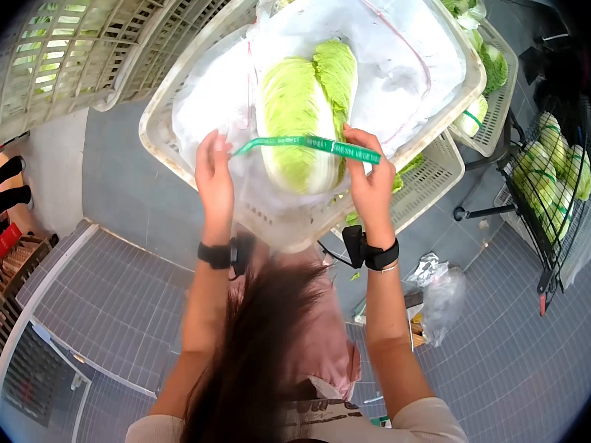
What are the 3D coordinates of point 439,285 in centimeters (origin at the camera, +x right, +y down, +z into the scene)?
(119.9, 52.3, 155.4)

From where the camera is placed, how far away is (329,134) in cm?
29.2

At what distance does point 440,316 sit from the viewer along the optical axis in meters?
1.42

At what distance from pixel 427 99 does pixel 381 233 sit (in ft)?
0.86

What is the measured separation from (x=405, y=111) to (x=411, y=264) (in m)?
1.46

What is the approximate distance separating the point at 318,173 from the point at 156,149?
0.968 ft

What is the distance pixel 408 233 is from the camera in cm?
140.8

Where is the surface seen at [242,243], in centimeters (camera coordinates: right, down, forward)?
(-8.5, 3.6, 36.0)

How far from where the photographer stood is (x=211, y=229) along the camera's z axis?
309 millimetres

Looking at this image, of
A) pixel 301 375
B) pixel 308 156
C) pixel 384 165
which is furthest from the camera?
pixel 301 375

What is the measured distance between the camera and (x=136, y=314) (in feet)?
3.10

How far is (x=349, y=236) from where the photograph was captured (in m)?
0.36

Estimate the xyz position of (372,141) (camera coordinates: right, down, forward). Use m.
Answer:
(0.098, -0.102, 0.266)

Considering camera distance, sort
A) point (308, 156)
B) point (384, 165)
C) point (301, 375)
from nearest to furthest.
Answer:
point (384, 165) → point (308, 156) → point (301, 375)

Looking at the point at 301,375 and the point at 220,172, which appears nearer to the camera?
the point at 220,172

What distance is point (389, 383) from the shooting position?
0.25 meters

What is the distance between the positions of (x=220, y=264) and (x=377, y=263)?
0.766ft

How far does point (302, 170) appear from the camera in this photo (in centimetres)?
30.6

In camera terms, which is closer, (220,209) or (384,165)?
(384,165)

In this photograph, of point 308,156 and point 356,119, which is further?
point 356,119

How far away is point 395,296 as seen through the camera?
31.9cm

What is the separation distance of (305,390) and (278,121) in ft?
1.44

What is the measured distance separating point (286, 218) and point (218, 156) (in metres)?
0.25
